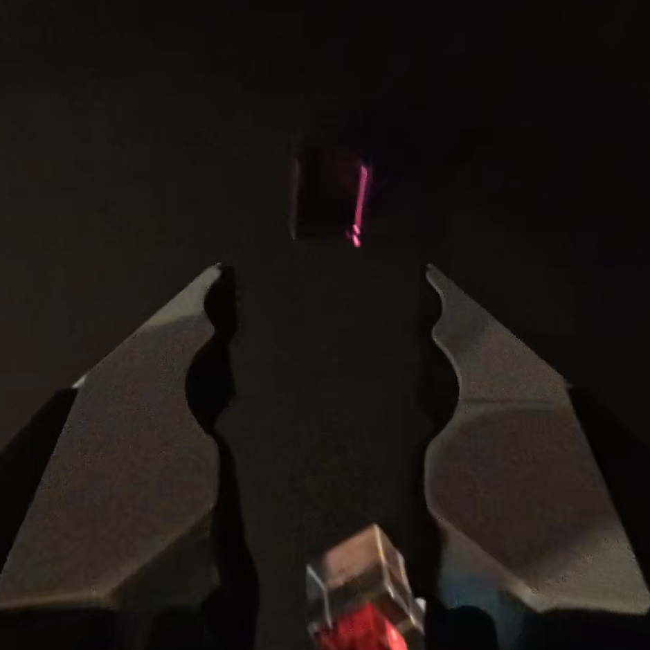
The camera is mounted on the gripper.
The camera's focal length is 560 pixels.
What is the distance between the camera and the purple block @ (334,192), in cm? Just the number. 18.9
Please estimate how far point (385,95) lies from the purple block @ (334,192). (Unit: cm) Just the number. 3.7
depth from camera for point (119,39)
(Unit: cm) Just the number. 17.4
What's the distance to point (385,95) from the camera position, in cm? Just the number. 18.9
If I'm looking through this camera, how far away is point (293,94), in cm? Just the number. 18.5
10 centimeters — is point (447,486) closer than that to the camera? Yes
